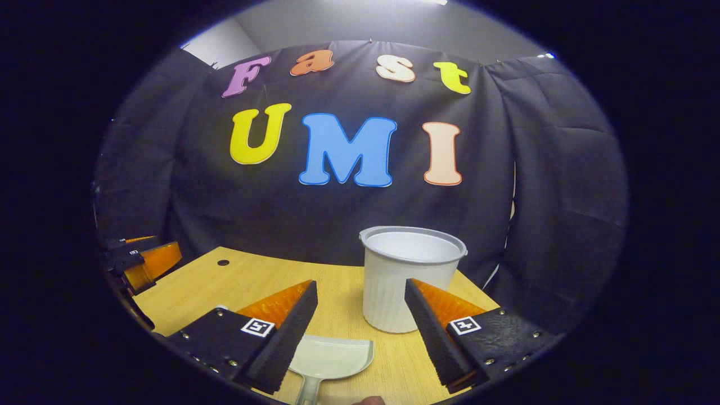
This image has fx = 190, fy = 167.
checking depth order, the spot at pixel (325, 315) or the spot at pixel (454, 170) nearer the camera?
The spot at pixel (325, 315) is nearer.
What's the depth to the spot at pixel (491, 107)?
Depth: 60.8 cm.
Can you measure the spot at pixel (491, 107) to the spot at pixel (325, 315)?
Around 118.1 cm.
